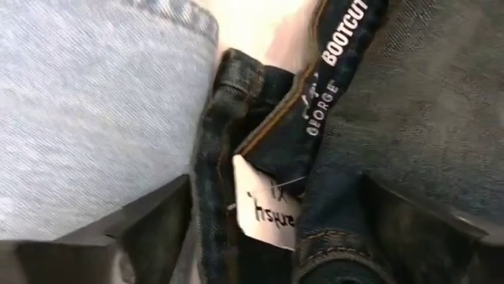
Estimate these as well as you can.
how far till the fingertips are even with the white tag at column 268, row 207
Close to 0.6 cm.
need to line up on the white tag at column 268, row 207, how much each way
Shift 0.4 cm to the left and 1.3 cm down.
